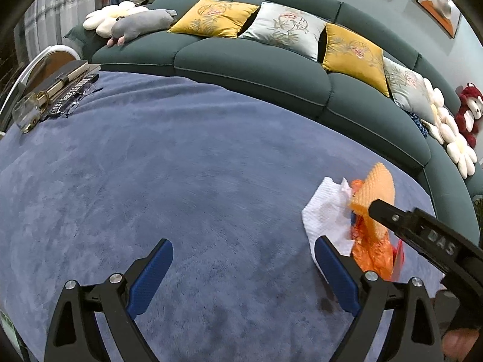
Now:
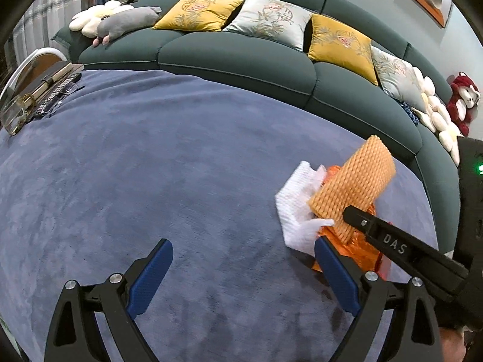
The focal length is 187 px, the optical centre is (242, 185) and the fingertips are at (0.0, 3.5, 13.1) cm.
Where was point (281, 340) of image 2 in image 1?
[302, 344]
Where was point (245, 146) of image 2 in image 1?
[270, 161]
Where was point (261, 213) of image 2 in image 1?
[289, 227]
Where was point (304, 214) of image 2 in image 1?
[328, 227]
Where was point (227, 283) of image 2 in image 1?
[258, 291]
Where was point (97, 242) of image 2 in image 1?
[126, 252]
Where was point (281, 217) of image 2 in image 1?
[307, 231]
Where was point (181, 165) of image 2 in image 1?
[210, 178]
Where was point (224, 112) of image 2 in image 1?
[248, 125]
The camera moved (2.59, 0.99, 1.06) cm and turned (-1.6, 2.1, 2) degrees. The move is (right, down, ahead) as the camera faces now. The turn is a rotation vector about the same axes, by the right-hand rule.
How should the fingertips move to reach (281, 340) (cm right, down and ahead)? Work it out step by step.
In image 1: (302, 344)
Lens distortion: too large to triangulate
Depth ≈ 12.6 cm
Right of the camera ≈ 3.6 cm
Down from the camera ≈ 14.5 cm
Offset = (right, down, depth) − fingertips = (3.6, 14.5, 12.6) − (0.0, 3.5, 13.1) = (3.6, 11.0, -0.5) cm
Would the fingertips close on that exact spot? no
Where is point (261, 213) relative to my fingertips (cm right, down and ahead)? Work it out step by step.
In image 1: (289, 227)
Lens distortion: small
With the camera's turn undone = (289, 227) rotated by (1.6, -2.1, -2) degrees = (283, 220)
Disparity in x = 283 − 261 = 22 px
Pixels from centre = 283 − 242 = 41 px
Depth = (focal length × move right − pixels from centre × move ahead) / disparity = (187 × 2.59 − 41 × 1.06) / 22 = (484.33 − 43.46) / 22 = 440.87 / 22 = 20.0 cm
Right of the camera = (x − centre x) × depth / focal length = (261 − 242) × 20.0 / 187 = 2.0 cm
Down from the camera = (y − centre y) × depth / focal length = (213 − 185) × 20.0 / 187 = 3.0 cm
Offset = (right, down, depth) − fingertips = (2.0, 3.0, 20.0) − (0.0, 3.5, 13.1) = (2.0, -0.5, 6.9) cm
Would the fingertips close on that exact spot? no
